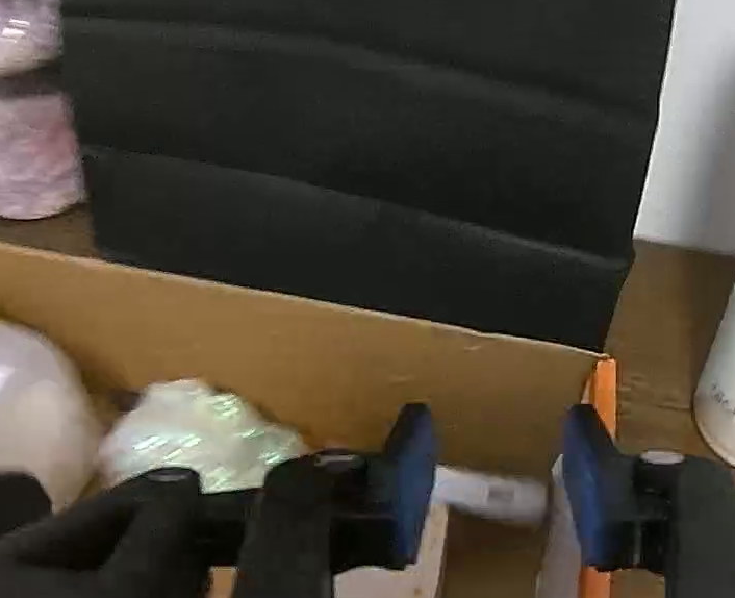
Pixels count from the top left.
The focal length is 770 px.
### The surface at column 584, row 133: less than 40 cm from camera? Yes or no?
yes

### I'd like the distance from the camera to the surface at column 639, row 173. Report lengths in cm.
The surface at column 639, row 173 has a depth from the camera of 24.0 cm.

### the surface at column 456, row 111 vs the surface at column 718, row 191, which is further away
Of the surface at column 456, row 111 and the surface at column 718, row 191, the more distant from the viewpoint is the surface at column 718, row 191.

